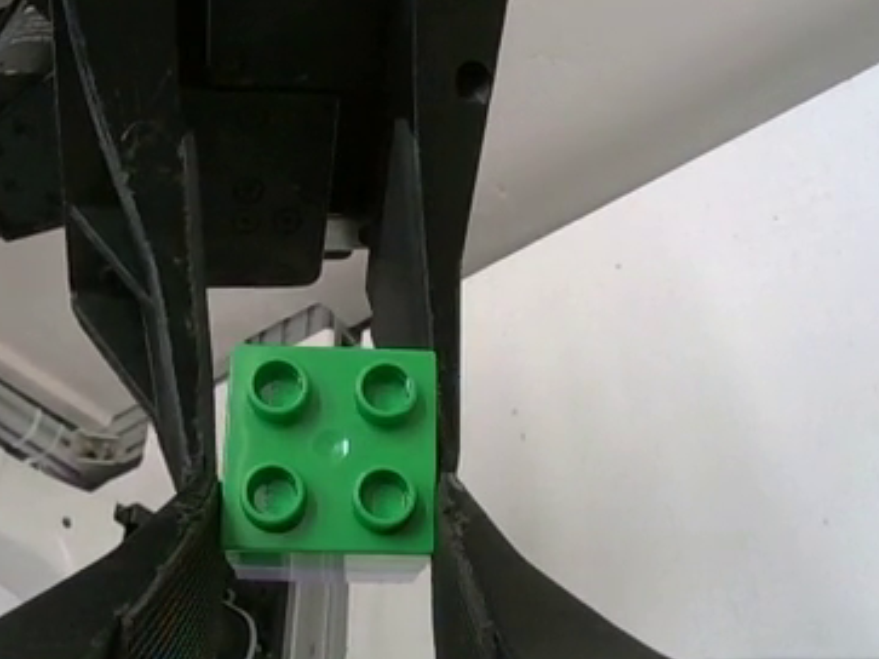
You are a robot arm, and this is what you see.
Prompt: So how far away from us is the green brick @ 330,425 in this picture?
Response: 5.6in from the camera.

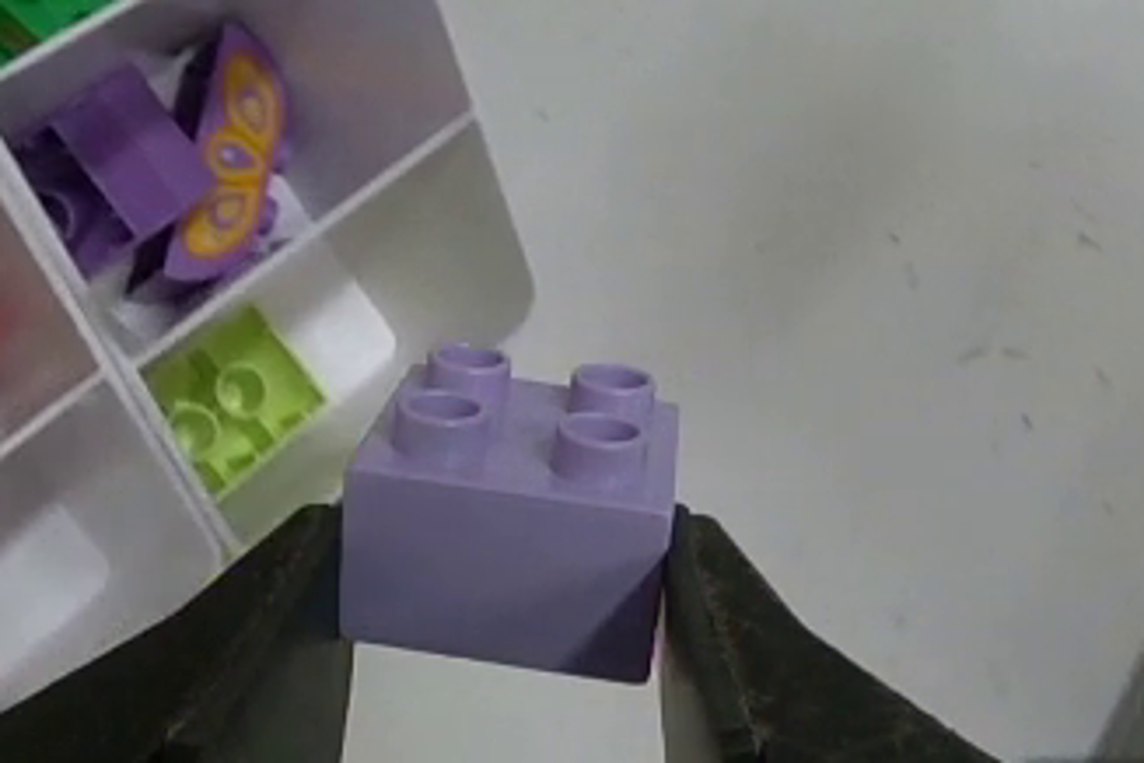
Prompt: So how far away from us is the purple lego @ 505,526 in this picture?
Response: 5.2in from the camera.

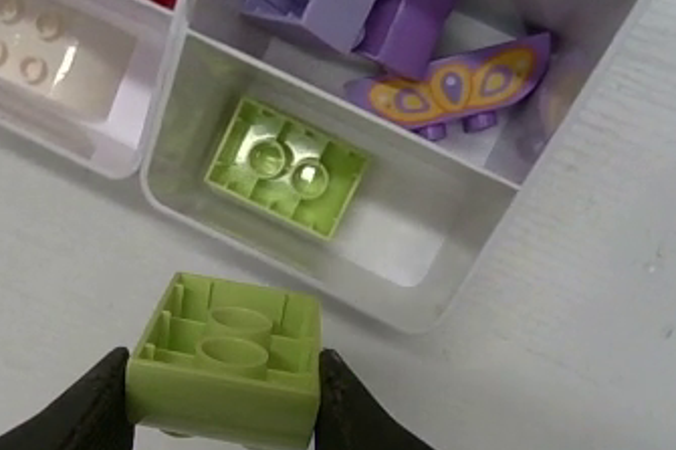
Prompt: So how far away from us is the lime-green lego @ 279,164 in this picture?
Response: 10.5in from the camera.

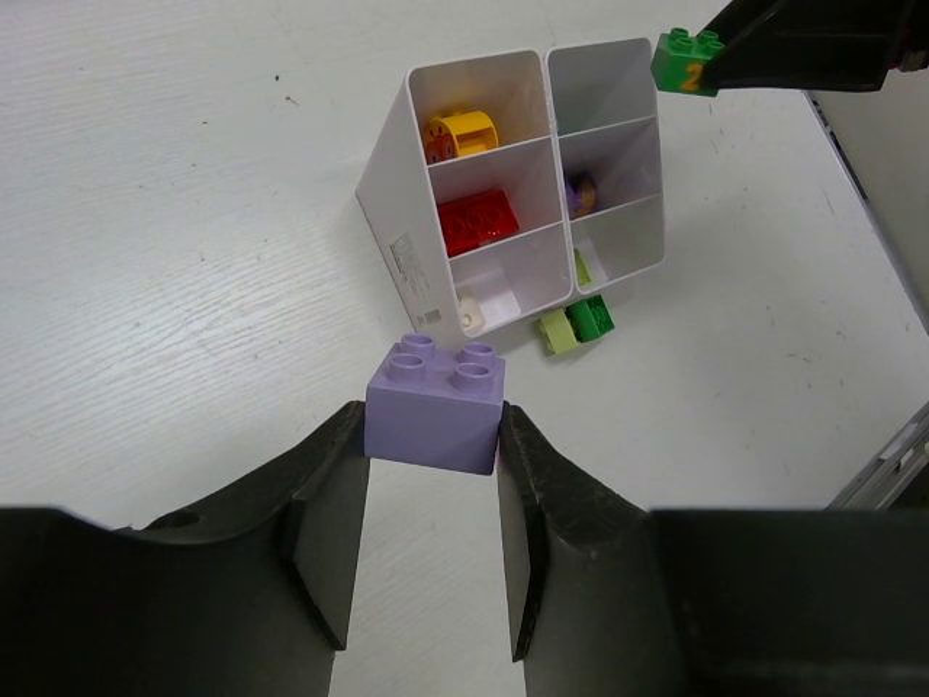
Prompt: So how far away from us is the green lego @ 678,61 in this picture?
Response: 11.5in from the camera.

